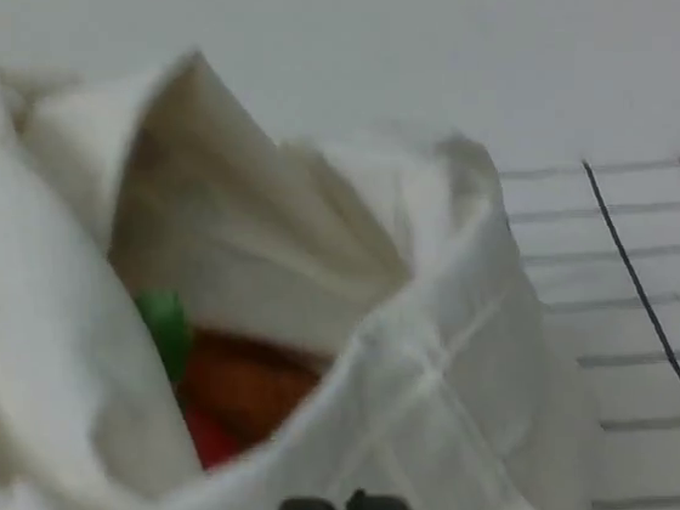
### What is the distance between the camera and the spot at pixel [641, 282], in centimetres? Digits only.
48.5

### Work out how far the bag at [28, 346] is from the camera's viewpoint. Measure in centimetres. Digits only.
24.3

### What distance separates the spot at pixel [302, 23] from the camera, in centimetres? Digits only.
54.3

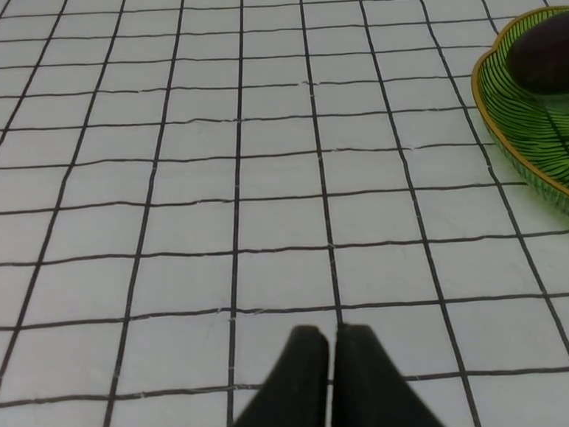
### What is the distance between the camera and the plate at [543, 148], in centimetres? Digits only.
39.0

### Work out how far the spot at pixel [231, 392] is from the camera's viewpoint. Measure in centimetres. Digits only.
28.3

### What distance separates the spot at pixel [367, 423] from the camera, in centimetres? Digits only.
8.2

